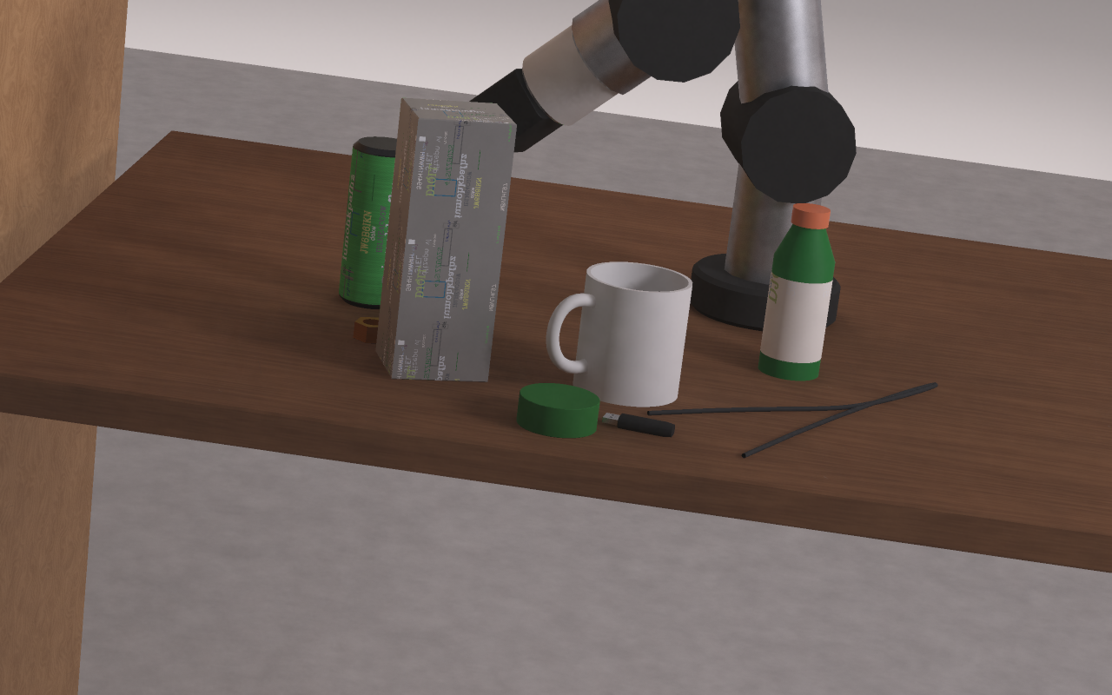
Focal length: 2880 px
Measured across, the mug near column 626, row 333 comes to 0.1 m.
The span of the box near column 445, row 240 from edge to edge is 0.1 m.
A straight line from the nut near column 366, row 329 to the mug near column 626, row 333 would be 0.2 m long.
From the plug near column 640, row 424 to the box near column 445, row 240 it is 0.2 m.
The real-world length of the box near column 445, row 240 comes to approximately 0.2 m.
